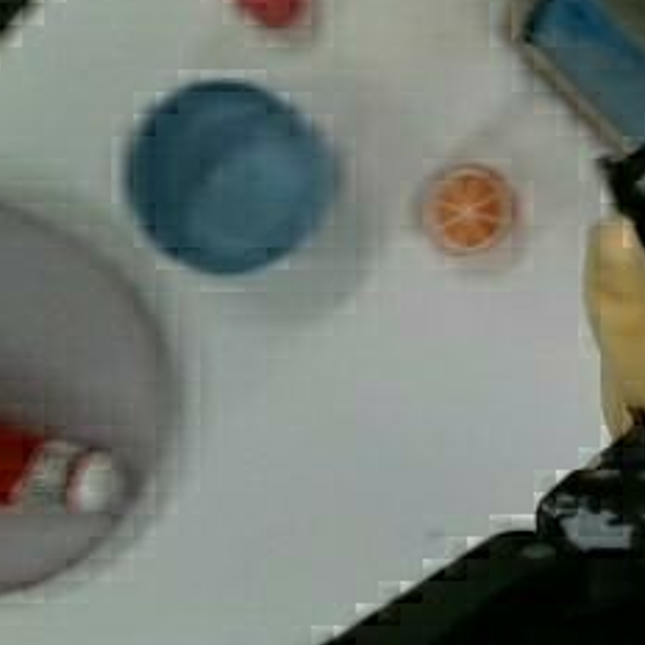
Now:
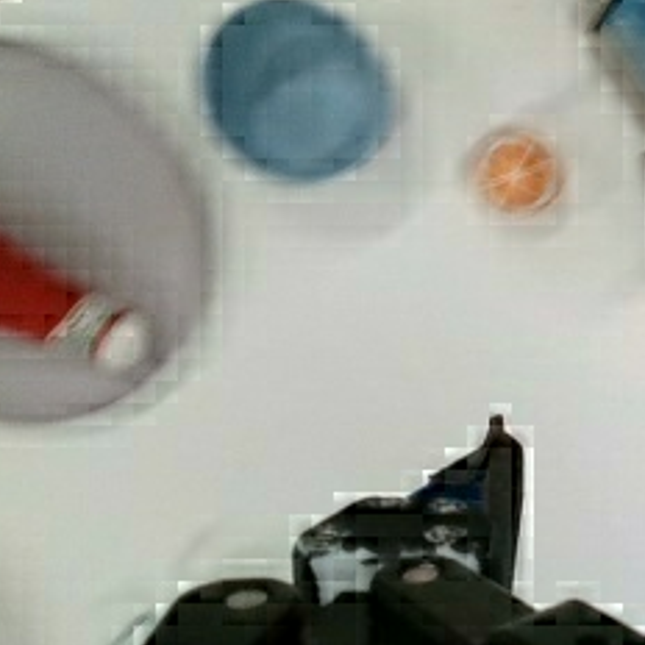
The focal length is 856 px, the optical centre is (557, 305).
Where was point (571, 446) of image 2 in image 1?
hidden
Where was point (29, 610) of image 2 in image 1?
out of view
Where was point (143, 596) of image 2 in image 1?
out of view
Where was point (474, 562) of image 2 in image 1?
on the gripper
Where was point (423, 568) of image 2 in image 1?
on the gripper
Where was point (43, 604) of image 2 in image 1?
out of view
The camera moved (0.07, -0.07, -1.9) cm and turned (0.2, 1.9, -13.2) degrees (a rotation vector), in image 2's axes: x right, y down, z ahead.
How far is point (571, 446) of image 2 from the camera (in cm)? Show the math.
Match in image 1: hidden, so can't triangulate
Estimated depth ~ 53.6 cm
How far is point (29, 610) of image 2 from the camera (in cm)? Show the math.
Match in image 1: out of view, so can't triangulate
Estimated depth ~ 53.2 cm
